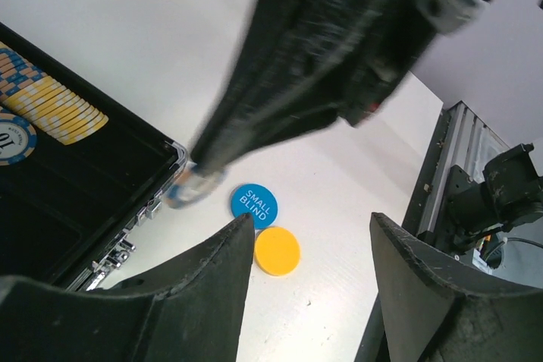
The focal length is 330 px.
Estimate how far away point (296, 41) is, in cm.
12.1
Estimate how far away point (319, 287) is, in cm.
34.1
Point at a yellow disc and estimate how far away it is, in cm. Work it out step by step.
Pixel: (277, 248)
Opposite edges: (277, 227), (277, 275)
Span in the image = 275 − 227 = 48 px
Real span ≈ 4.9 cm
Depth = focal length × real span / span in the image = 330 × 4.9 / 48 = 33.7 cm
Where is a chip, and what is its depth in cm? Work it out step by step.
Pixel: (13, 130)
Opposite edges: (14, 115), (14, 162)
Span in the image = 162 − 115 = 47 px
Real span ≈ 3.6 cm
Depth = focal length × real span / span in the image = 330 × 3.6 / 47 = 25.3 cm
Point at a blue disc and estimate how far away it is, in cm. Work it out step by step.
Pixel: (252, 198)
Opposite edges: (233, 193), (276, 216)
Span in the image = √((276 − 233)² + (216 − 193)²) = 49 px
Real span ≈ 5.1 cm
Depth = focal length × real span / span in the image = 330 × 5.1 / 49 = 34.3 cm
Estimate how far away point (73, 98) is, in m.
0.26
